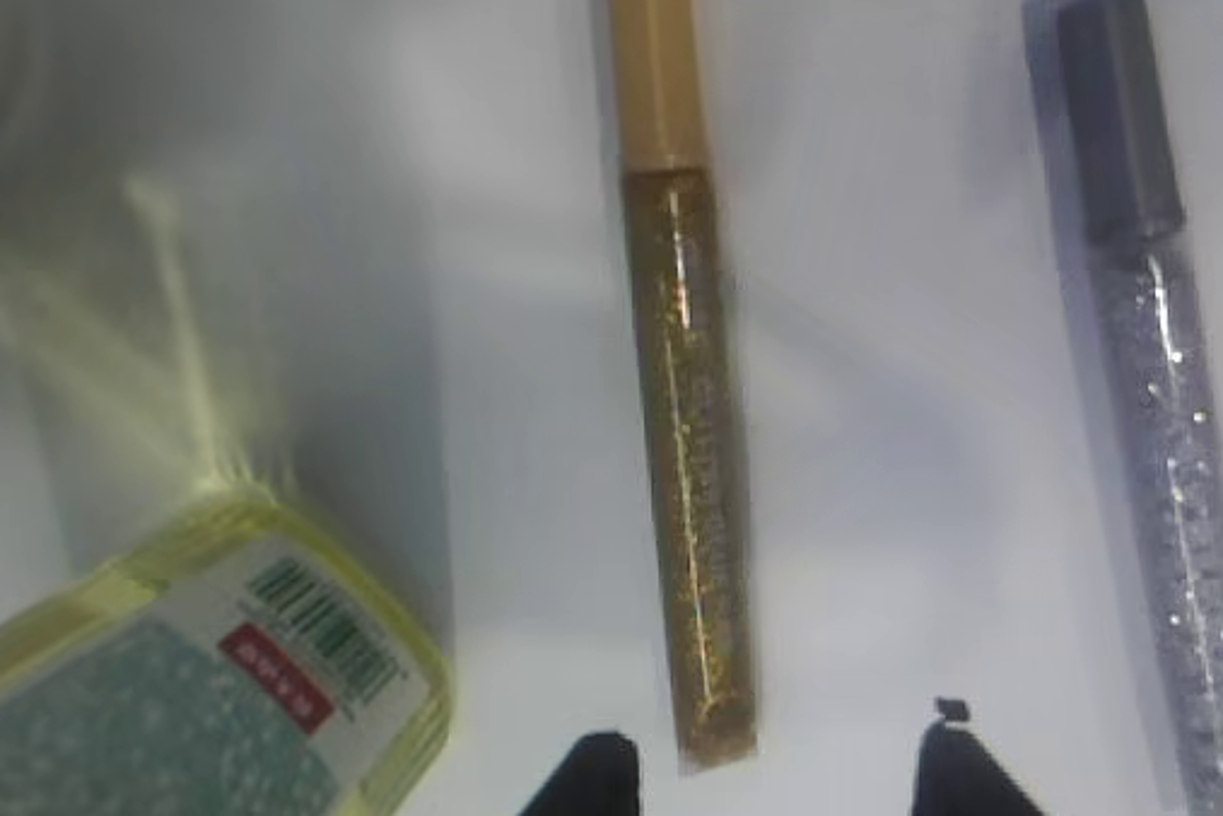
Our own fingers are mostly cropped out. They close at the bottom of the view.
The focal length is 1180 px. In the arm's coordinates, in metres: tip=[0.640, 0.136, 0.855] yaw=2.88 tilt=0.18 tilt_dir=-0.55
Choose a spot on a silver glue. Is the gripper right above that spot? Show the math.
Silver glue: pixel (1173, 544)
Where the gripper would land: (851, 543)
Error right in the picture ≈ 0.049 m
Error up in the picture ≈ 0.005 m
Picture right, in the arm's axes = (cos(yaw), sin(yaw)) = (cos(2.88), sin(2.88)) = (-0.966, 0.259)
Picture up, in the arm's axes = (-sin(yaw), cos(yaw)) = (-0.259, -0.966)
Move = error right × picture right + error up × picture up = 0.049 × (-0.966, 0.259) + 0.005 × (-0.259, -0.966) = (-0.049, 0.008) m
Target = tip + move = (0.640, 0.136) + (-0.049, 0.008) = (0.591, 0.144) m
Distance to move = √((-0.049)² + 0.008²) = 0.050 m
Lined up (within 0.02 m)? 0.050 ≥ 0.02, so no
